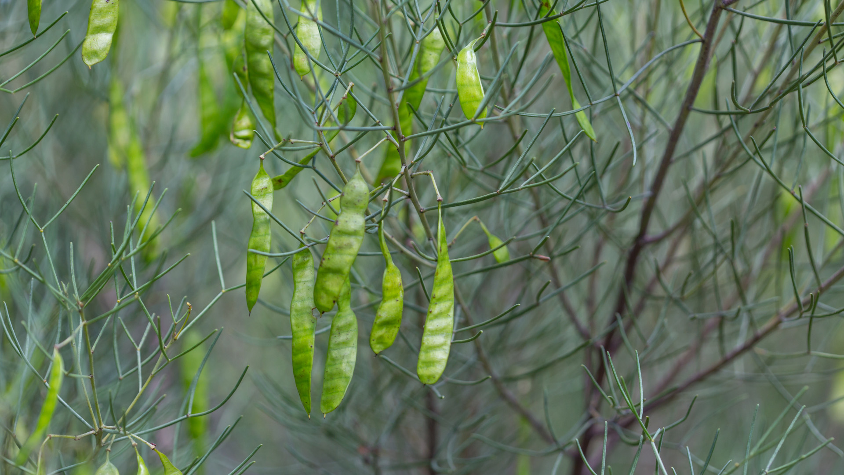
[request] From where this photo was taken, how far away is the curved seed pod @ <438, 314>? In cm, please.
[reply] Approx. 26.7 cm
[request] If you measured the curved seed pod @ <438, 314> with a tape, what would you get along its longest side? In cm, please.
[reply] Approx. 6.3 cm
